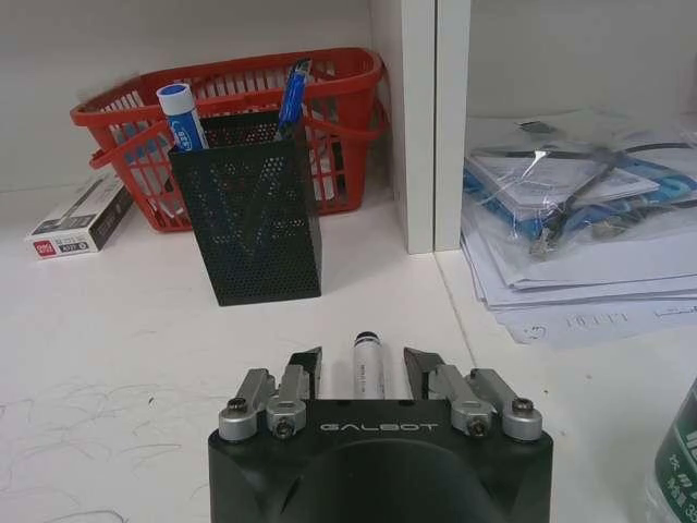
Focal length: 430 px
**Question:** please estimate depth for point (x=315, y=243)
Measure in mm.
**Answer:** around 289 millimetres

**Question:** Need the closer of point (x=585, y=242) and point (x=504, y=117) to the camera.
**Answer:** point (x=585, y=242)

**Question:** Point (x=469, y=165) or point (x=545, y=280), which one's closer?
**Answer:** point (x=545, y=280)

**Question:** How far back from the lens is point (x=595, y=194)? Measure in mm.
**Answer:** around 299 millimetres

**Question:** I'm wondering how far point (x=469, y=165) is from point (x=545, y=280). Measure in mm.
**Answer:** around 121 millimetres

**Question:** Measure the straight-line distance from point (x=585, y=242) to point (x=595, y=194). Measure in mm.
**Answer:** around 40 millimetres

**Question:** Please report the distance between the lens and point (x=255, y=432). Measure in mm.
**Answer:** around 120 millimetres

